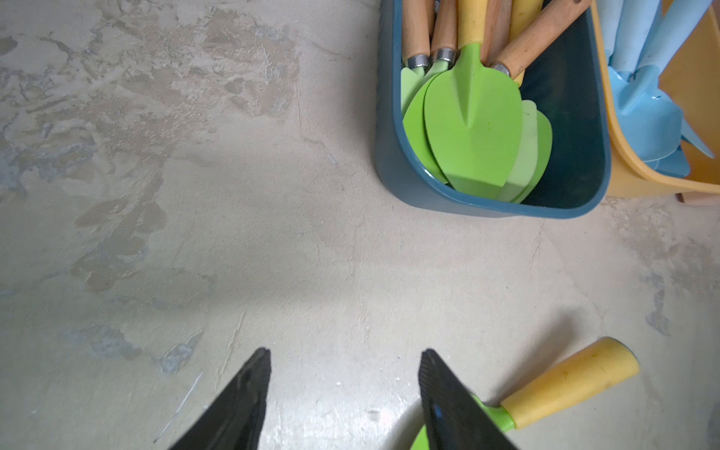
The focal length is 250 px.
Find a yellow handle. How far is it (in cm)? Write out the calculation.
Pixel: (568, 381)
Edge pixels: (509, 413), (629, 350)
Size in the image = √((629 − 509)² + (413 − 350)²) = 136 px
True size ≈ 9.7 cm
Distance = focal length × true size / size in the image = 250 × 9.7 / 136 = 17.8 cm
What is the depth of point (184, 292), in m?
0.159
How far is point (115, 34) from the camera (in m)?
0.177
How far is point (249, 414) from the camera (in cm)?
7.5
